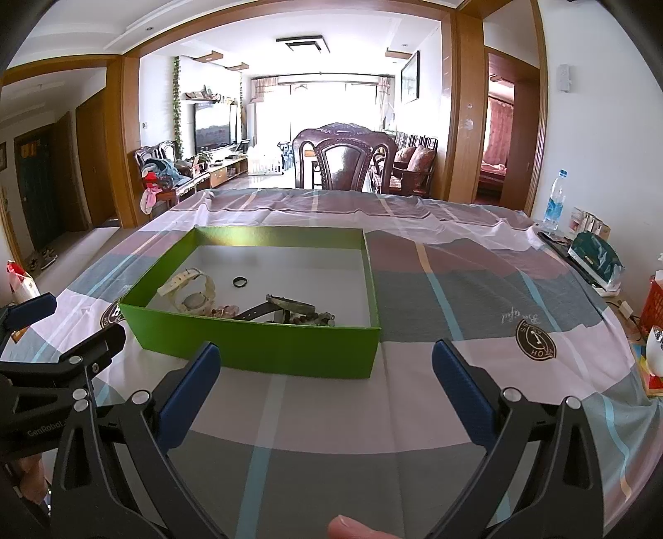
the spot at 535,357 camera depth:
0.8 feet
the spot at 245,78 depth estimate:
14.5 feet
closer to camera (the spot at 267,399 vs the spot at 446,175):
the spot at 267,399
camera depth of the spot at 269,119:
16.4 feet
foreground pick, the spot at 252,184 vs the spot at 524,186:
the spot at 524,186
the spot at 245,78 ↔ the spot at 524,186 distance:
19.1 feet
